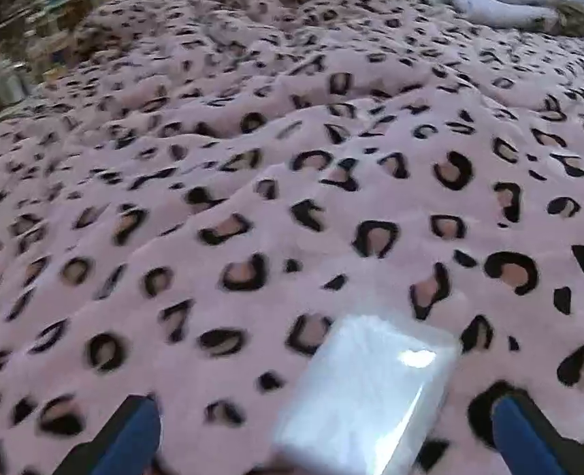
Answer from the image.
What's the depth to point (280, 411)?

around 19.4 cm

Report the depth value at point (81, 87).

around 75.2 cm

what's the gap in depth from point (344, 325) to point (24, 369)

around 3.4 cm

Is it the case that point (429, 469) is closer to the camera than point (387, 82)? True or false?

true

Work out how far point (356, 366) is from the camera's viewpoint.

around 17.4 cm

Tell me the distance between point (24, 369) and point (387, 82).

around 43.3 cm

